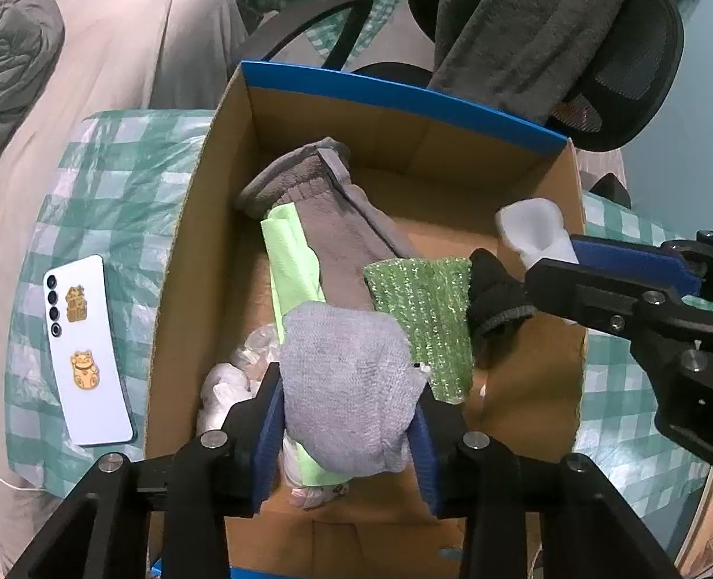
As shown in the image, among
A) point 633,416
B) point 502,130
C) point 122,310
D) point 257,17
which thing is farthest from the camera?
point 257,17

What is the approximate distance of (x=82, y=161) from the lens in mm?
258

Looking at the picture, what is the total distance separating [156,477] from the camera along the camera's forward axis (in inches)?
2.66

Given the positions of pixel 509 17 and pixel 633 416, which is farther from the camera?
pixel 509 17

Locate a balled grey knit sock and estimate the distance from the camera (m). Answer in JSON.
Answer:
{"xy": [344, 388], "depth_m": 0.099}

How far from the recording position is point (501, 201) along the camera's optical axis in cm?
29.3

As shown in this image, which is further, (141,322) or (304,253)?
(141,322)

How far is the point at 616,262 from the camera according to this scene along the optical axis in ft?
0.336

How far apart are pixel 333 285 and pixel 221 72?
1.011m

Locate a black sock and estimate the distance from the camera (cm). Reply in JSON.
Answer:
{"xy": [495, 295], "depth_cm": 22.0}

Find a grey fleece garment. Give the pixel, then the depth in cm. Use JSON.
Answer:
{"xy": [339, 232], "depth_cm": 23.1}

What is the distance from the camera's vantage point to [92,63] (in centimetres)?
52.0

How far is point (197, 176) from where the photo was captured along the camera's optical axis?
166 mm

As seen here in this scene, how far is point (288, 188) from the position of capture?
0.221 m

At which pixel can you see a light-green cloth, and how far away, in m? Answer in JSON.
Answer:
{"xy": [289, 261], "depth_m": 0.210}

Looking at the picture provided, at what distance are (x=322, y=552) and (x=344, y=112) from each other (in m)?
0.298

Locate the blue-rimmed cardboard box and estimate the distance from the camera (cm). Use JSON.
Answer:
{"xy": [402, 92], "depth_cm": 18.9}

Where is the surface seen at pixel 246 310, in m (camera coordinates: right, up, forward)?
(-0.084, -0.016, 0.260)

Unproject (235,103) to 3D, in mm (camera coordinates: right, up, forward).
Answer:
(-74, 114, 187)

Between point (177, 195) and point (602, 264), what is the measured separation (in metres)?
0.299

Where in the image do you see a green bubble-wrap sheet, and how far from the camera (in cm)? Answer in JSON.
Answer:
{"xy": [420, 312], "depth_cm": 23.4}

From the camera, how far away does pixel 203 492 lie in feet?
0.197

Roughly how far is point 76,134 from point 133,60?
492mm
